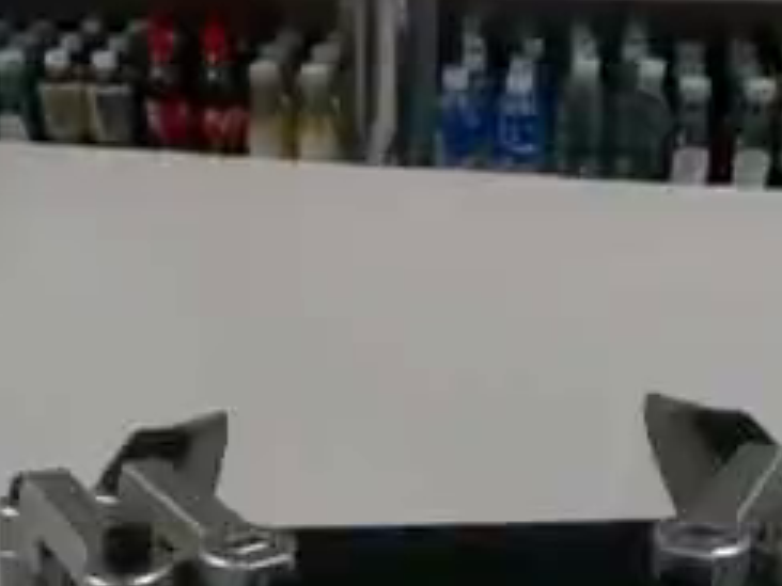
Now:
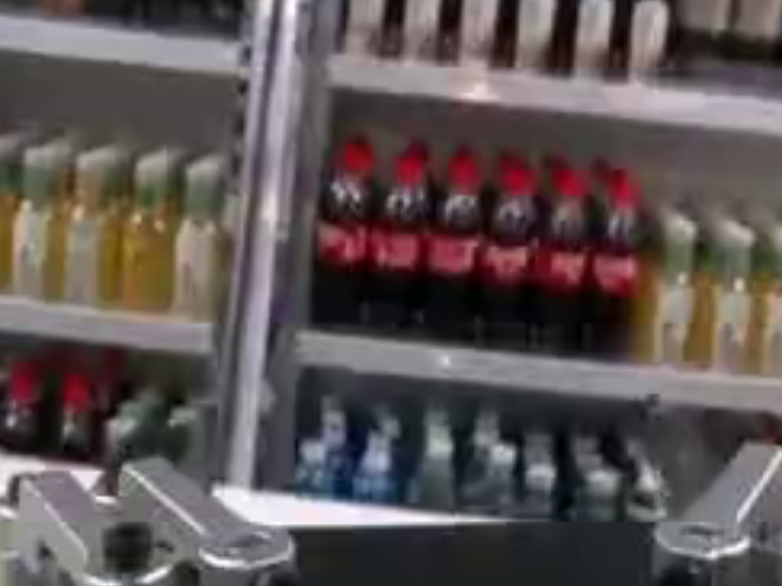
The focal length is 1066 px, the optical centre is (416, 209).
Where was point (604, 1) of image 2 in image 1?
out of view
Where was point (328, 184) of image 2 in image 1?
out of view
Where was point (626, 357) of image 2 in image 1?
out of view
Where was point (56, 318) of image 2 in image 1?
out of view
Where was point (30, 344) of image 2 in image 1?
out of view
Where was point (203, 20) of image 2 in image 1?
out of view
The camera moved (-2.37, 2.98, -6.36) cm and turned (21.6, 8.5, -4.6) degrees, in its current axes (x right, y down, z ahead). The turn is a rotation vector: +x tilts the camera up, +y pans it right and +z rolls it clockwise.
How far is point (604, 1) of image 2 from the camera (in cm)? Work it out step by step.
Match in image 1: out of view, so can't triangulate
Depth ≈ 137.5 cm
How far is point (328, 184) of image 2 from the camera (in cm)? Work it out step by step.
Match in image 1: out of view, so can't triangulate
Depth ≈ 138.1 cm
